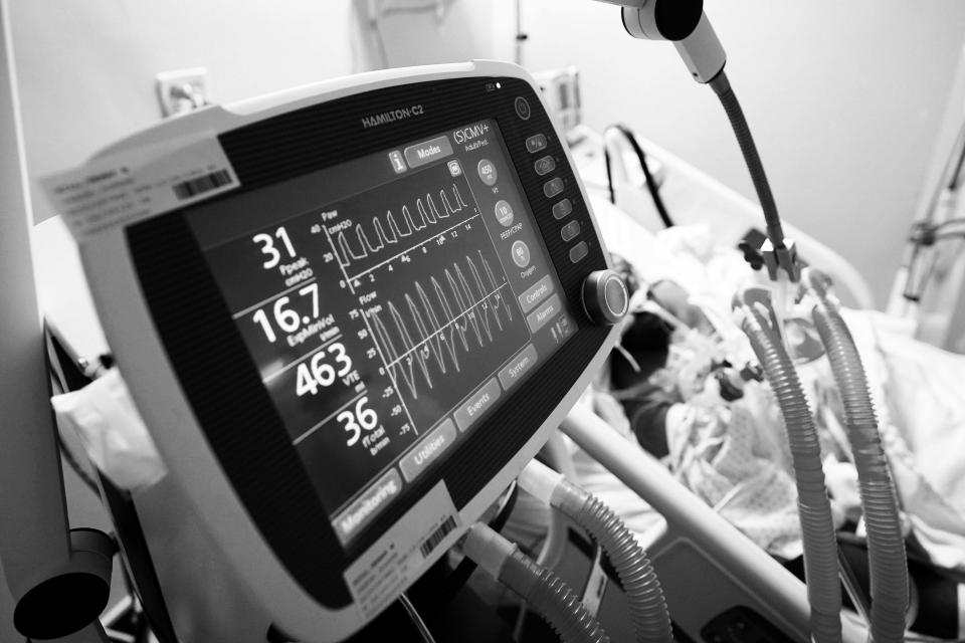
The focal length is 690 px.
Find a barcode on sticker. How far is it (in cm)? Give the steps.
Location: (201, 184)
Endpoints: (174, 194), (230, 175)
Size in pixels = √((230 - 174)² + (194 - 175)²) = 59 px
Actual size ≈ 2.8 cm
Depth = focal length · actual size / size in pixels = 690 · 2.8 / 59 = 32.7 cm
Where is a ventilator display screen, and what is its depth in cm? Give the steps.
Location: (387, 307)
Endpoints: (333, 524), (450, 130)
Size in pixels = √((450 - 333)² + (524 - 130)²) = 411 px
Actual size ≈ 23.6 cm
Depth = focal length · actual size / size in pixels = 690 · 23.6 / 411 = 39.6 cm
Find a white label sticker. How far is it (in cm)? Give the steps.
Location: (141, 184)
Endpoints: (54, 206), (227, 160)
Size in pixels = √((227 - 54)² + (206 - 160)²) = 179 px
Actual size ≈ 7.8 cm
Depth = focal length · actual size / size in pixels = 690 · 7.8 / 179 = 30.1 cm
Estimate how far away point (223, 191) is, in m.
0.330
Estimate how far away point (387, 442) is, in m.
0.383
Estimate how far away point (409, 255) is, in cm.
41.3
